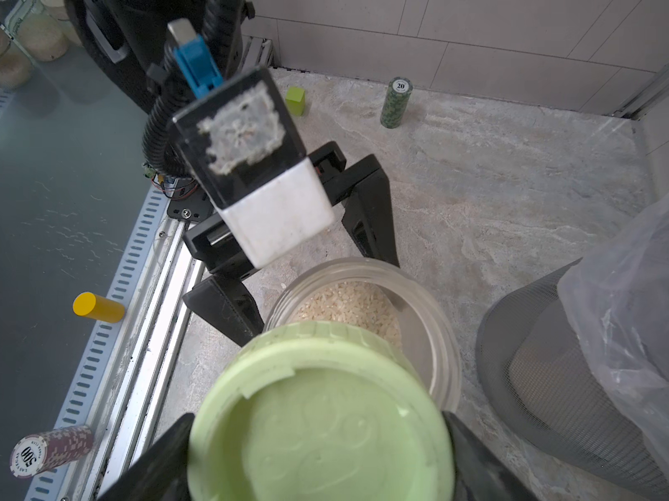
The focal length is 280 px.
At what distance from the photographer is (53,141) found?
49.5 centimetres

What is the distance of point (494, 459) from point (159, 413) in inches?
17.07

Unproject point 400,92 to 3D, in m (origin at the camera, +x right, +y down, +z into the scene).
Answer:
(0.109, -0.250, 0.503)

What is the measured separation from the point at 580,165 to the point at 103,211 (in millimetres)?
857

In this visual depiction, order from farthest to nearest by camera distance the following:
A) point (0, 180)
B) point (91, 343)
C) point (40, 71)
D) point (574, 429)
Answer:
point (40, 71)
point (0, 180)
point (91, 343)
point (574, 429)

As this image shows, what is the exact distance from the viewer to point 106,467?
0.33 metres

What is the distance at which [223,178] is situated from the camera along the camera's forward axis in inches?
3.13

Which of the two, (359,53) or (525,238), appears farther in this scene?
(359,53)

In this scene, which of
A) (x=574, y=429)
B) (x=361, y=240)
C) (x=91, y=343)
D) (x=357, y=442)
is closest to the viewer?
(x=357, y=442)

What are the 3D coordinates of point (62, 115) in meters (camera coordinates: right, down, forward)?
(-0.532, -0.248, 0.518)

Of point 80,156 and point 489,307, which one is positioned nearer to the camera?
point 489,307

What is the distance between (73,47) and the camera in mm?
582

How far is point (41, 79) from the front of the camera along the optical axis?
54.4cm

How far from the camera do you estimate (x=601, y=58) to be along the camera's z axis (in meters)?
0.58

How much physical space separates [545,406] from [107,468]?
1.786 ft

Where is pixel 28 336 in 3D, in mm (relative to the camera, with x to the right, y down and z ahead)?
(-456, 119, 373)

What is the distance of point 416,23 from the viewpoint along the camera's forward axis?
0.57m

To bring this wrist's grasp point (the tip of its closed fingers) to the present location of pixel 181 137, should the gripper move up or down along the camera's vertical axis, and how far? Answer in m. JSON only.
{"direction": "up", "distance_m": 0.084}

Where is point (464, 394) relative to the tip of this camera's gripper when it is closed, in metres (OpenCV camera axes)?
(0.187, 0.132, 0.307)

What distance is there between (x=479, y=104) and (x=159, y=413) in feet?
2.48

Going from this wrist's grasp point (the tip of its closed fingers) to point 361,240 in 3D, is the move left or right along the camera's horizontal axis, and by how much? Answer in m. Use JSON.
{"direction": "right", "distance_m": 0.024}

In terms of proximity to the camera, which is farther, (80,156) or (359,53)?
(359,53)

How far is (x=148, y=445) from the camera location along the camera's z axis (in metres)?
0.34

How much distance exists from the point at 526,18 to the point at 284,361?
707mm

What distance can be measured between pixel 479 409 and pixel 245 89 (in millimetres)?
457

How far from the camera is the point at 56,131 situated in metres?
0.50

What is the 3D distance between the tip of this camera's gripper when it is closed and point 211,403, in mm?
35
